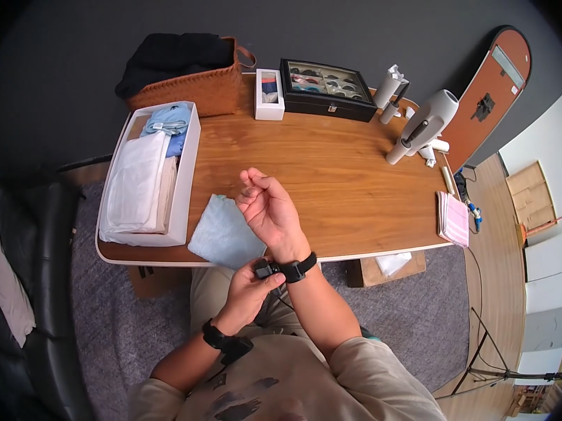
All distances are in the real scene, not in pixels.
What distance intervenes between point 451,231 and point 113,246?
109.4 centimetres

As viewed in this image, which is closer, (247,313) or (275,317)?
(247,313)

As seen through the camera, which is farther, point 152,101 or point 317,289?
point 152,101

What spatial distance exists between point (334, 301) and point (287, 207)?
186 millimetres

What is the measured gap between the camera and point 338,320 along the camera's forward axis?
1.131 feet

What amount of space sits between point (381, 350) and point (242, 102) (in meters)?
0.82

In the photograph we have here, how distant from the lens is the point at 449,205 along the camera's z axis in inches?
25.10

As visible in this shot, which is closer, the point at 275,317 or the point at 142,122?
the point at 142,122

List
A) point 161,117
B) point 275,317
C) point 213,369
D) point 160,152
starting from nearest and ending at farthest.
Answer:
point 213,369
point 160,152
point 161,117
point 275,317

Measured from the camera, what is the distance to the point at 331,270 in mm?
1271

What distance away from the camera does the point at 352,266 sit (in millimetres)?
1181

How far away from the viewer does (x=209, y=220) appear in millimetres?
509

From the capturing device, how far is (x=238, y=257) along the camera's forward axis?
0.49 metres

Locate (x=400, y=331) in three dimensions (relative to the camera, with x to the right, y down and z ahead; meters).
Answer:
(0.876, 0.872, 1.214)

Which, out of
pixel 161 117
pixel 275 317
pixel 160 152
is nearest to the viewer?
pixel 160 152

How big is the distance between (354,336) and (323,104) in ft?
2.23

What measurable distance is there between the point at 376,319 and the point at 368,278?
1.398 ft

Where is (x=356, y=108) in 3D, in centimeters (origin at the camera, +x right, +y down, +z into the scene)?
(27.3, -37.3, 68.7)

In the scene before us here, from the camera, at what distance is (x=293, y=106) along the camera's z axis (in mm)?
647

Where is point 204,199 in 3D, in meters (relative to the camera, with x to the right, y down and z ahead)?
(-0.199, -0.031, 0.543)

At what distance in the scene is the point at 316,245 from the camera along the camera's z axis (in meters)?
0.54

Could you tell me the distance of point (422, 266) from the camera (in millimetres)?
1144

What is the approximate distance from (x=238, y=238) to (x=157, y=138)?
1.029ft
